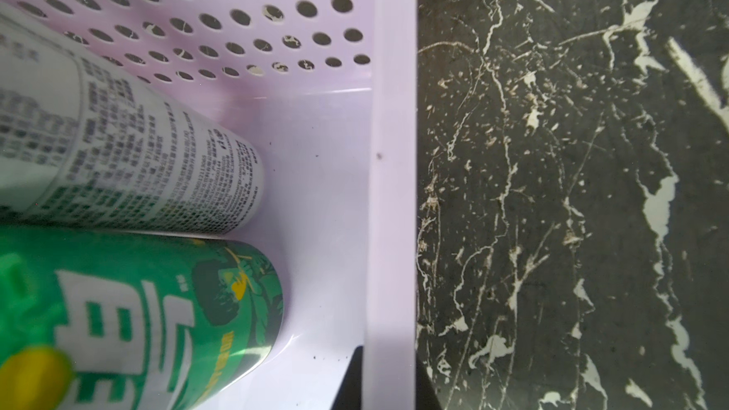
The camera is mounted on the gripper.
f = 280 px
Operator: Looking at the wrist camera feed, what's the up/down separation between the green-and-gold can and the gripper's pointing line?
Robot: It's 1.1 inches up.
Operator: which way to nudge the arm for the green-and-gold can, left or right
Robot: I'm going with left.
